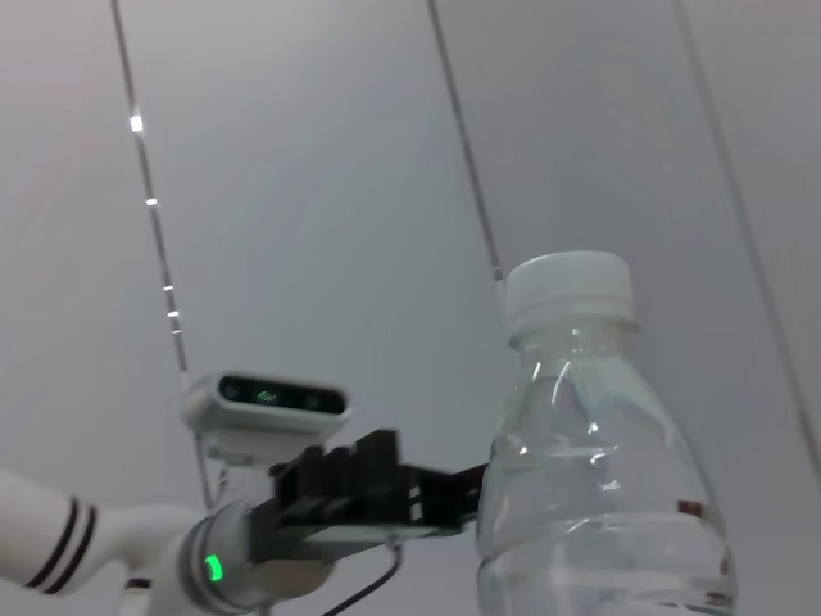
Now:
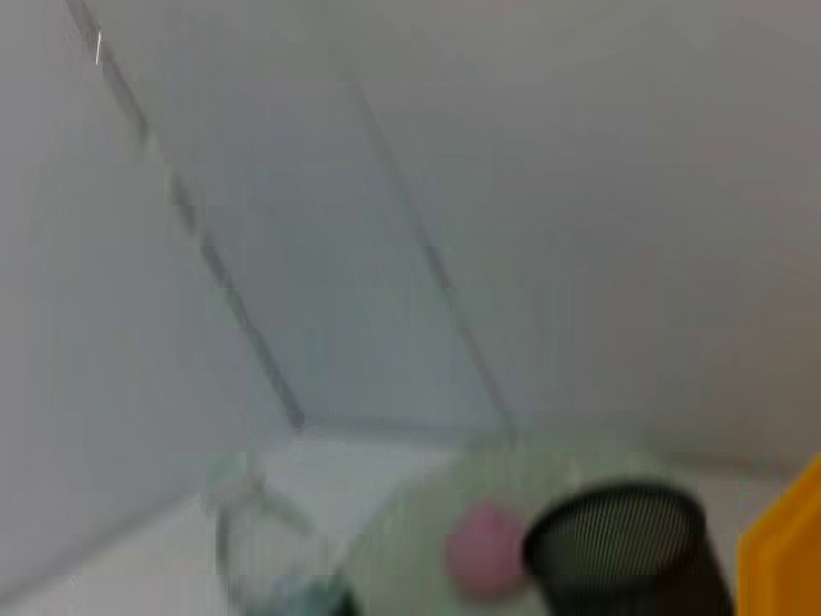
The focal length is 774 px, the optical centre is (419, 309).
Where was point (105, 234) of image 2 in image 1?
[453, 319]
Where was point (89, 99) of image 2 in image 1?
[464, 201]
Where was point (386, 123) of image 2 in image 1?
[792, 231]
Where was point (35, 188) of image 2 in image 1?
[406, 268]
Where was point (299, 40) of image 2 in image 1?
[704, 147]
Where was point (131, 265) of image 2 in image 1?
[469, 352]
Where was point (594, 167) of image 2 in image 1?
out of view
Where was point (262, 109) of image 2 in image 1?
[642, 214]
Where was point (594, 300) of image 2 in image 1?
out of view
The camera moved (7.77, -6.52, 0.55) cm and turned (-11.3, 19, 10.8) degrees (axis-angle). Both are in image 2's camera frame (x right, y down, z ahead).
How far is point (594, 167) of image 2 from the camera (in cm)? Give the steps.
Same point in image 1: out of view, so can't triangulate
Depth by eye: about 51.1 cm
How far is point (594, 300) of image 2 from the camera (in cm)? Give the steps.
Same point in image 1: out of view, so can't triangulate
Depth by eye: about 55.7 cm
